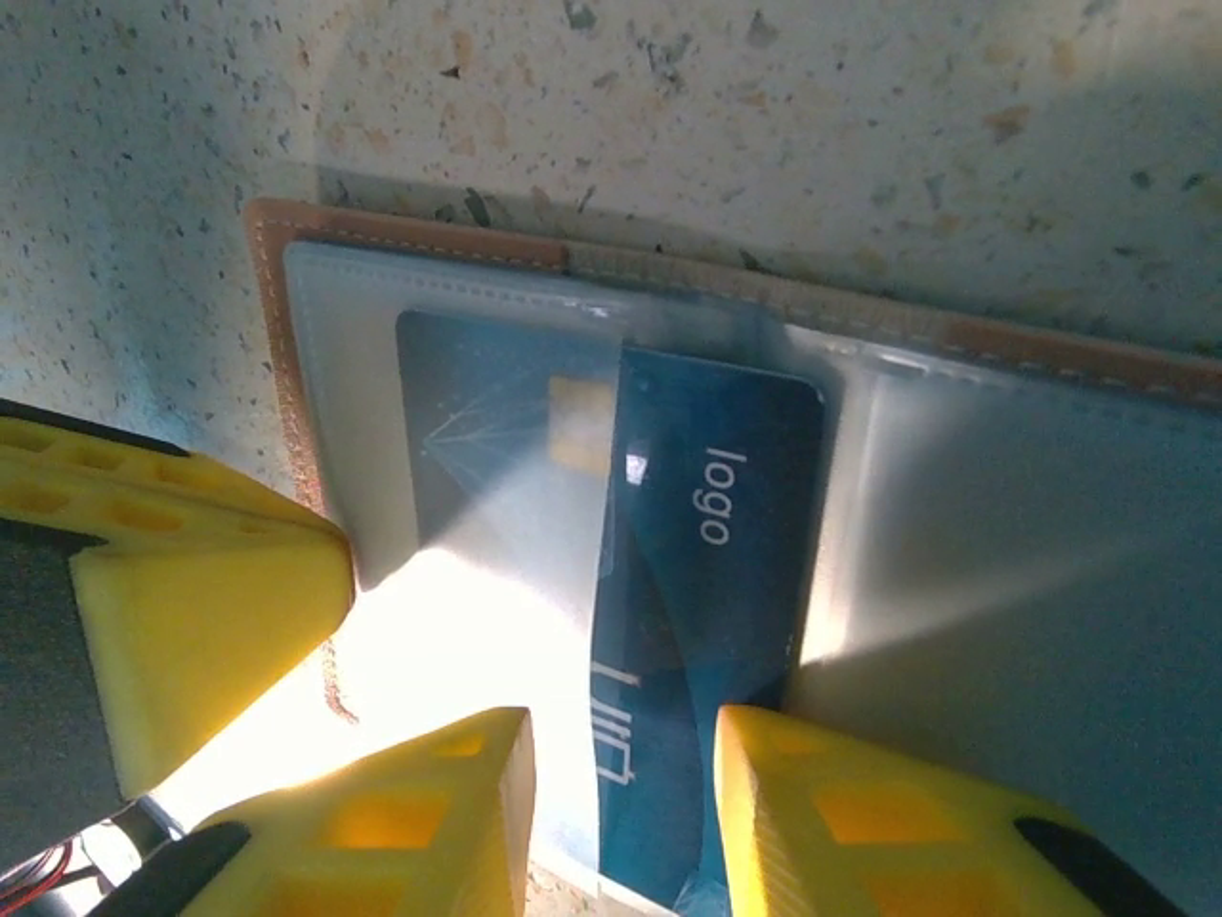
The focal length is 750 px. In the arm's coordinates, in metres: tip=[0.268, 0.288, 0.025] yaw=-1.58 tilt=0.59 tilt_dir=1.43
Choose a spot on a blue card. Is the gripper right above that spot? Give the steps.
Blue card: at (715, 449)
Where the gripper would land: (650, 715)
Offset right in the picture ≈ 0.008 m
Offset up in the picture ≈ 0.038 m
Picture right, in the arm's axes = (cos(yaw), sin(yaw)) = (cos(-1.58), sin(-1.58)) = (-0.009, -1.000)
Picture up, in the arm's axes = (-sin(yaw), cos(yaw)) = (1.000, -0.009)
Move = offset right × picture right + offset up × picture up = 0.008 × (-0.009, -1.000) + 0.038 × (1.000, -0.009) = (0.038, -0.008) m
Target = tip + move = (0.268, 0.288) + (0.038, -0.008) = (0.306, 0.280) m
Length of the move = √(0.038² + (-0.008)²) = 0.039 m
Lined up (within 0.02 m)? 0.039 ≥ 0.02, so no
